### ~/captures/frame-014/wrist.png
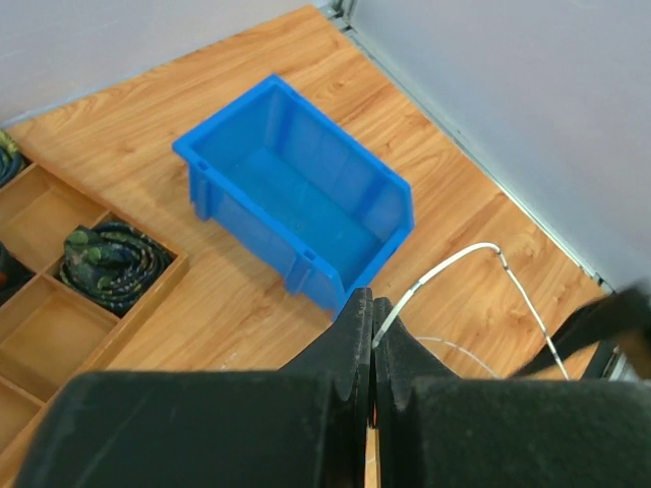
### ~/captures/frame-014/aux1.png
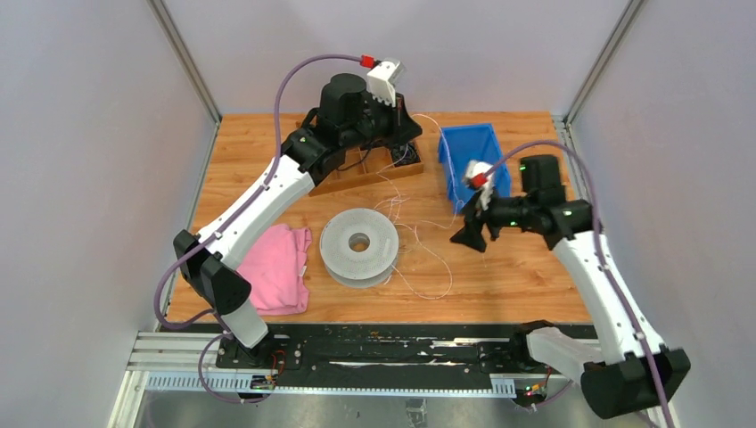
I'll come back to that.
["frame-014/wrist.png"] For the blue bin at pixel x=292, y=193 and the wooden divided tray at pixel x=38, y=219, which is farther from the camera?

the blue bin

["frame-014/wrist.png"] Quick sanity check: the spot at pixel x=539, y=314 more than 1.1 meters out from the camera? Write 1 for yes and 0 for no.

0

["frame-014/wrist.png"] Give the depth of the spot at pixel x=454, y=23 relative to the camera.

0.664 meters

